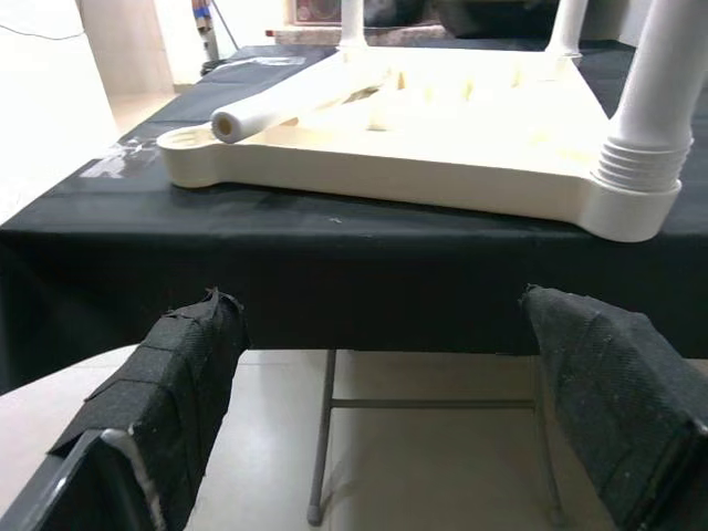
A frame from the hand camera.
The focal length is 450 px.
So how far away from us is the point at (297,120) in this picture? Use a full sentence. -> Seen from the camera, the point at (297,120) lies at a depth of 409 millimeters.
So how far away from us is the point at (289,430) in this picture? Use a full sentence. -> Seen from the camera, the point at (289,430) lies at a depth of 948 millimeters.
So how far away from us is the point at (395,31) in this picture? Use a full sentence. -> Seen from the camera, the point at (395,31) lies at a depth of 1207 millimeters.
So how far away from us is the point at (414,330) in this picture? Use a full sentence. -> Seen from the camera, the point at (414,330) lies at a depth of 290 millimeters.
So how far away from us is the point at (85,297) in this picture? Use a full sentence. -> Seen from the camera, the point at (85,297) lies at a depth of 294 millimeters.
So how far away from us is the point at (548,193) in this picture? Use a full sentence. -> Seen from the camera, the point at (548,193) lies at a depth of 276 millimeters.
